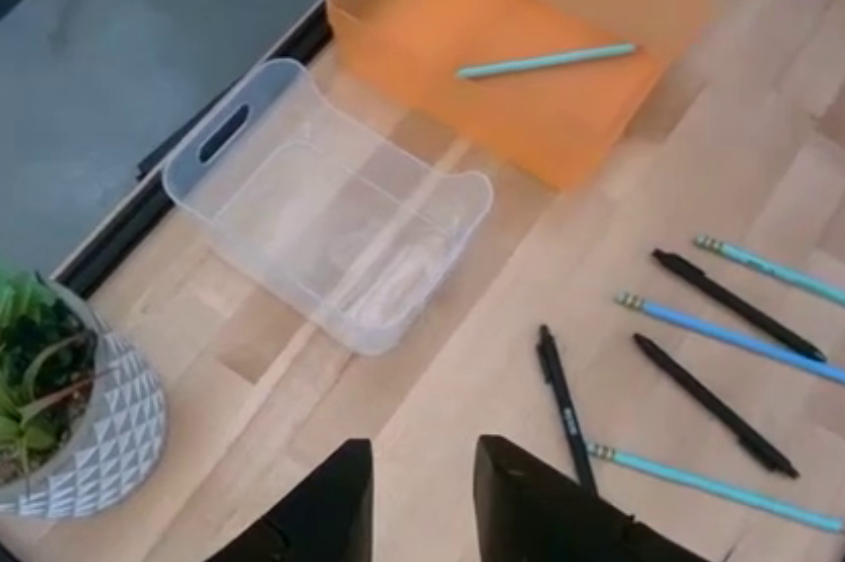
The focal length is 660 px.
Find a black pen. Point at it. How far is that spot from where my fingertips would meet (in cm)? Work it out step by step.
Where the fingertips would meet: pixel (420, 472), depth ≈ 11.0 cm
Black pen: pixel (761, 449), depth ≈ 45.5 cm
Ahead = object depth − fingertip depth = 45.5 − 11.0 = 34.5 cm
Right of the fingertips ≈ 27.1 cm
Down from the fingertips ≈ 4.5 cm
Straight-line distance = √(ahead² + right² + down²) = √(34.5² + 27.1² + 4.5²) = 44.1 cm
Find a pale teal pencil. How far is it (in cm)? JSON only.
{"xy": [670, 474], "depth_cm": 45.3}
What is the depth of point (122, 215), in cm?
50.6
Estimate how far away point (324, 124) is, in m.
0.546
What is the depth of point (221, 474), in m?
0.456
